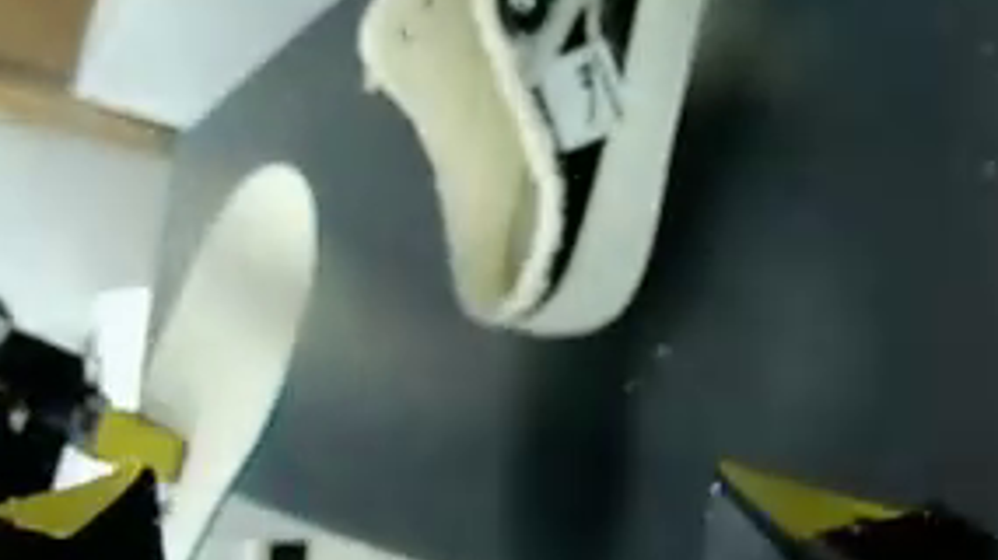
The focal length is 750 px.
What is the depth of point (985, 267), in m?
0.188
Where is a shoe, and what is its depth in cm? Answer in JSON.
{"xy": [530, 29], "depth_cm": 26.0}
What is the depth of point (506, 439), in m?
0.337
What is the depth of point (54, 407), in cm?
31.4
